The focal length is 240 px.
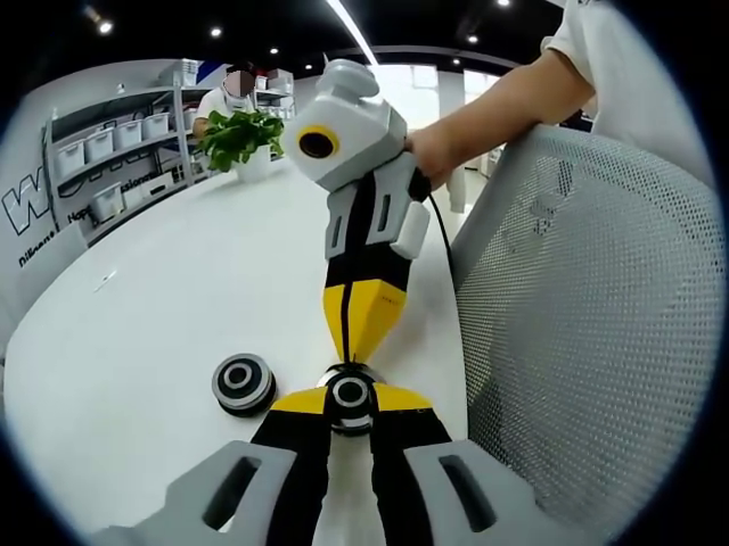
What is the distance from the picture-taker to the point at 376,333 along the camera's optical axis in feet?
0.429

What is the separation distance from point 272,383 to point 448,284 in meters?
0.182

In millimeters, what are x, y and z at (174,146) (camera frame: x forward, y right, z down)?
(1790, -2066, -1467)

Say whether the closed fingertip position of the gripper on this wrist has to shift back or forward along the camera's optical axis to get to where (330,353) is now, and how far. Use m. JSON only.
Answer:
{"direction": "forward", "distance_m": 0.054}

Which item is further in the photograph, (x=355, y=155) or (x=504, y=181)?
(x=504, y=181)

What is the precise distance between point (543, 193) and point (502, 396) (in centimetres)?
17.6

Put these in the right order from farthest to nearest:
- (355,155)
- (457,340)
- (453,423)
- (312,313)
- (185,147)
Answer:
(185,147)
(312,313)
(457,340)
(355,155)
(453,423)

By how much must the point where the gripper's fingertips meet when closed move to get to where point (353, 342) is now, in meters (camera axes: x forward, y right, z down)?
(0.013, -0.007, -0.023)

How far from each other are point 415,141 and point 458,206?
1.101 m

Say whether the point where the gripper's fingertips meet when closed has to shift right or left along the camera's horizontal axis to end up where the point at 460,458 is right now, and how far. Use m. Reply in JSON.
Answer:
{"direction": "right", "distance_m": 0.024}

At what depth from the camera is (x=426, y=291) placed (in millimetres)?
223

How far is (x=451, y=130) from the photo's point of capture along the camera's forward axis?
190 millimetres

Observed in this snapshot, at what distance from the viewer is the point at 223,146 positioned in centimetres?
64.0

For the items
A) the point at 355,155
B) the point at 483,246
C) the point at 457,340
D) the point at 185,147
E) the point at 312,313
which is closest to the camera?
the point at 355,155

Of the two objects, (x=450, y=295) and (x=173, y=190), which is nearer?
(x=450, y=295)

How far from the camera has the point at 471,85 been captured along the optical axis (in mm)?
3583

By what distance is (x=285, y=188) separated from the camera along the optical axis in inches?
23.56

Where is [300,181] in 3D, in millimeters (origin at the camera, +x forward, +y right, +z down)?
(656, -177, -283)

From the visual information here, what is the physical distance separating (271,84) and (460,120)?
460.4 cm

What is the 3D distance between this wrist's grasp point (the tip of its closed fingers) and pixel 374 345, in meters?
0.027

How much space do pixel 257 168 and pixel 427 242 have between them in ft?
2.366

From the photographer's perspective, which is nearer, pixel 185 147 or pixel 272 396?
pixel 272 396

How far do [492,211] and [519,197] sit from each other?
0.041 m

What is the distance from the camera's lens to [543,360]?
0.402 ft

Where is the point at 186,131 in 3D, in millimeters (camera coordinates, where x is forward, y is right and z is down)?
(1626, -1762, -1483)

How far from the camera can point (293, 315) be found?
204mm

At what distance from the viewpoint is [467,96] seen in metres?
3.755
